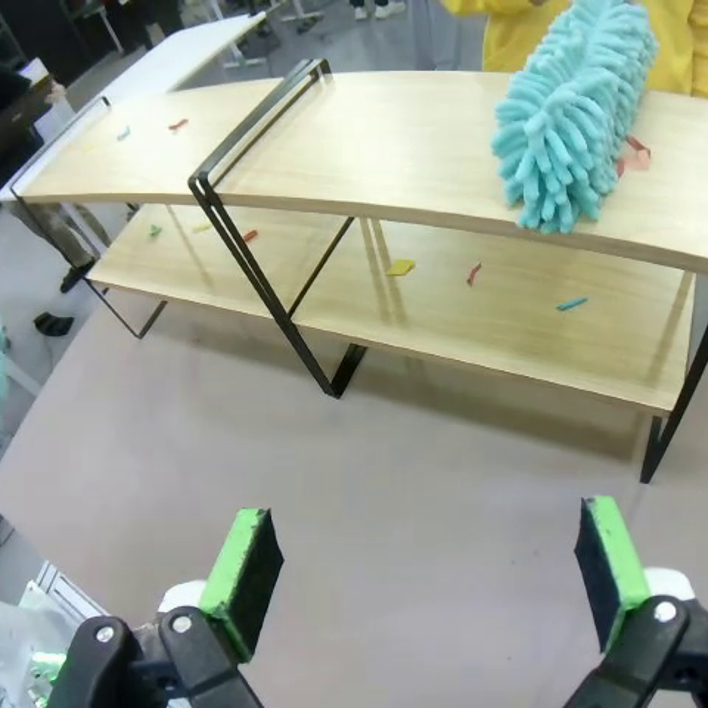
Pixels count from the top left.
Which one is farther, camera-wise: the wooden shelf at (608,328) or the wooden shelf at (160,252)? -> the wooden shelf at (160,252)
